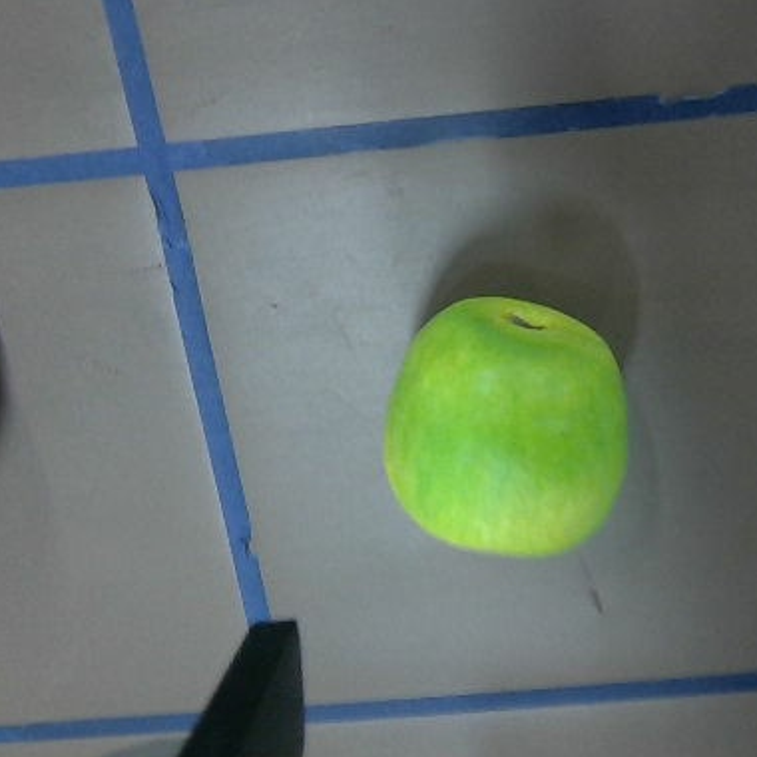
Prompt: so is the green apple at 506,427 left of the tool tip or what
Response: yes

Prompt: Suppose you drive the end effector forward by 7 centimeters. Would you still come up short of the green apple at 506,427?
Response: yes

